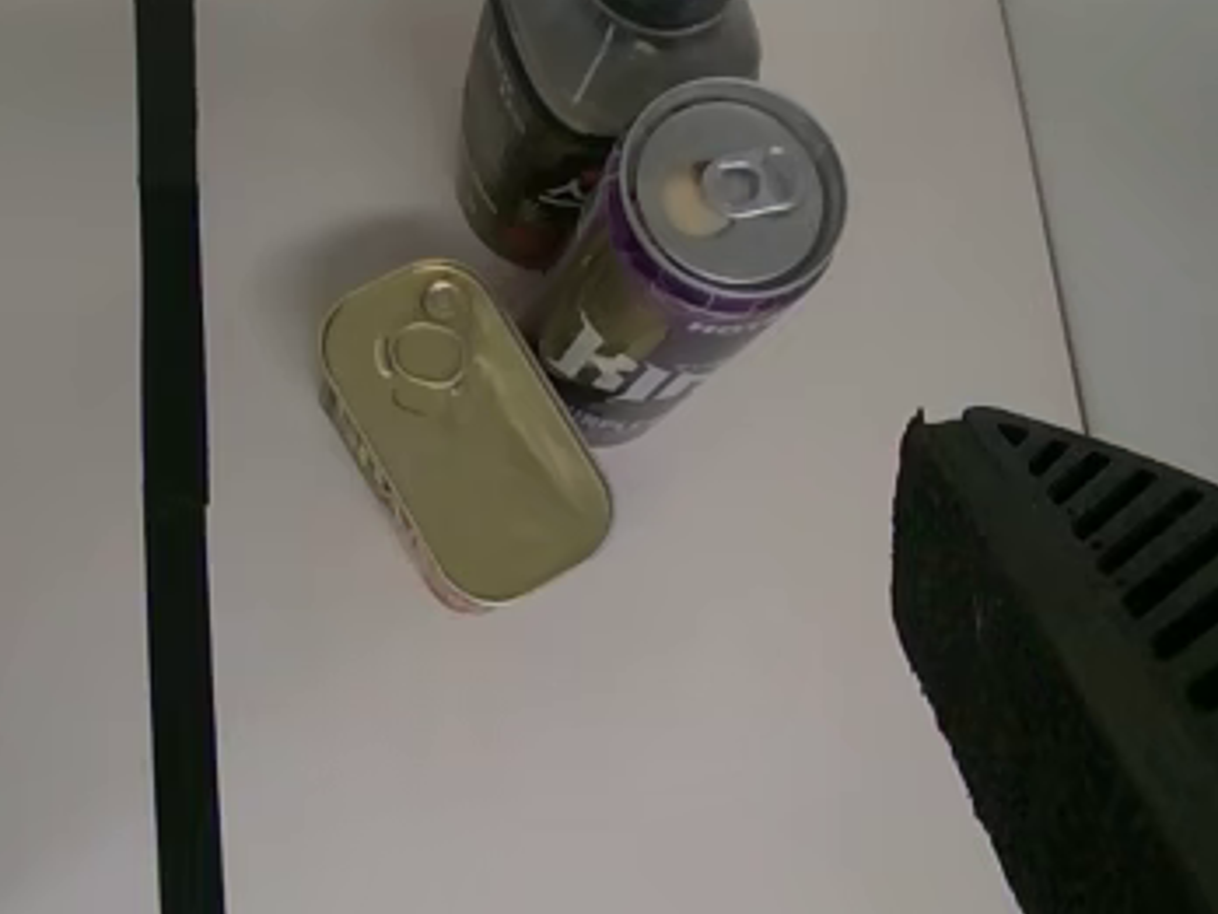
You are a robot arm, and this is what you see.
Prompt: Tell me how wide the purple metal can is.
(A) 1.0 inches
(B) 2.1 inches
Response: B

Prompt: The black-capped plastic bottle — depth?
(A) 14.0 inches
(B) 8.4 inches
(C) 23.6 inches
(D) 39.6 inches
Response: A

